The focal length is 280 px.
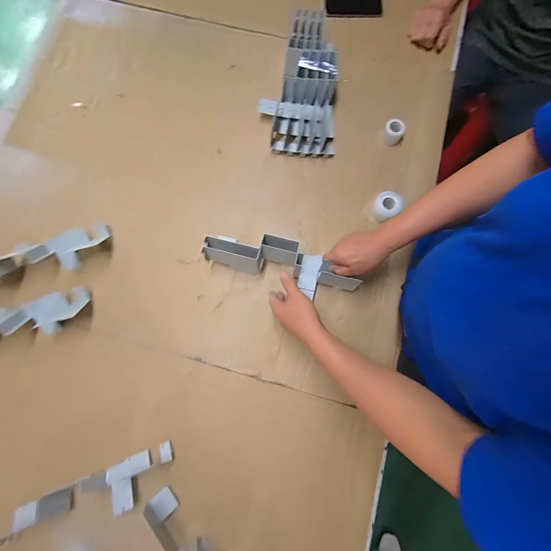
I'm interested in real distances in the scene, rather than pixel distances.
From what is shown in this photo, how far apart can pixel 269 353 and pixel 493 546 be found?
42.3cm

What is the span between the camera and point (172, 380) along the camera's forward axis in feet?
2.00

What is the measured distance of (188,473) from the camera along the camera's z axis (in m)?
0.58

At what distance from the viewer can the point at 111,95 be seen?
2.409 feet

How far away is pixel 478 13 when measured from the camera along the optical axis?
2.699 feet

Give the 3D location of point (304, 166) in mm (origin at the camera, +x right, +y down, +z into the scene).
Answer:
(70, -265, 687)

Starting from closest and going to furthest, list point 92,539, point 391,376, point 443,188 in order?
point 391,376 < point 443,188 < point 92,539

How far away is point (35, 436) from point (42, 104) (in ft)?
2.64

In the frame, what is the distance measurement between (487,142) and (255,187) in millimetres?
949

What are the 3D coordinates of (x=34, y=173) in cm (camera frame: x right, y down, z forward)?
(-55.4, -23.5, 65.4)

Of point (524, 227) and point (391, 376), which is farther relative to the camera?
point (391, 376)

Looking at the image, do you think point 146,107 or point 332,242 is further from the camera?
point 146,107

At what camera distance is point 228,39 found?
2.513 ft

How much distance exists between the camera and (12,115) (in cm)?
73.7

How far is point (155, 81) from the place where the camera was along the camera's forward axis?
77.3cm

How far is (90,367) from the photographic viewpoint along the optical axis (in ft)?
2.12

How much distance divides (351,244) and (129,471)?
61.0 centimetres

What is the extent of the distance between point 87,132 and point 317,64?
0.59 metres

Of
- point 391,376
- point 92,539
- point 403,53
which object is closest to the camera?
point 391,376

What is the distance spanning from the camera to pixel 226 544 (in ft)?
1.85

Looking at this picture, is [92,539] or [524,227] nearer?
[524,227]

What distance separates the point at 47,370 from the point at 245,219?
0.55 m

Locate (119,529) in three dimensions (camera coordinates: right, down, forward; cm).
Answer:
(-30.4, 49.4, 55.4)
